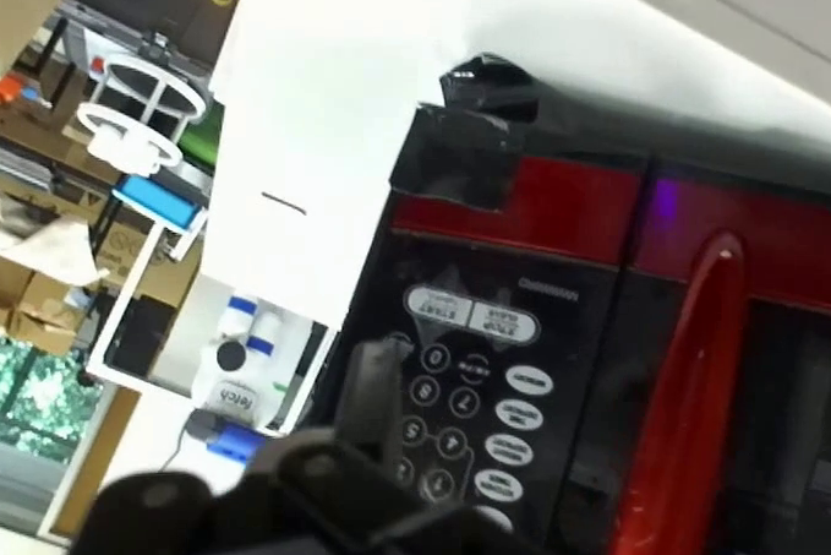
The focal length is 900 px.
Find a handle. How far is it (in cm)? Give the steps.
Pixel: (690, 387)
Edges: (650, 400), (729, 419)
Size in pixels = sqrt((729 - 650)^2 + (419 - 400)^2) = 81 px
Real size ≈ 2.5 cm
Depth = focal length * real size / size in pixels = 900 * 2.5 / 81 = 27.8 cm
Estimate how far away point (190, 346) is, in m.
3.312
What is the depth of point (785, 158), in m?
0.359
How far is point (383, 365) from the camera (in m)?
0.143
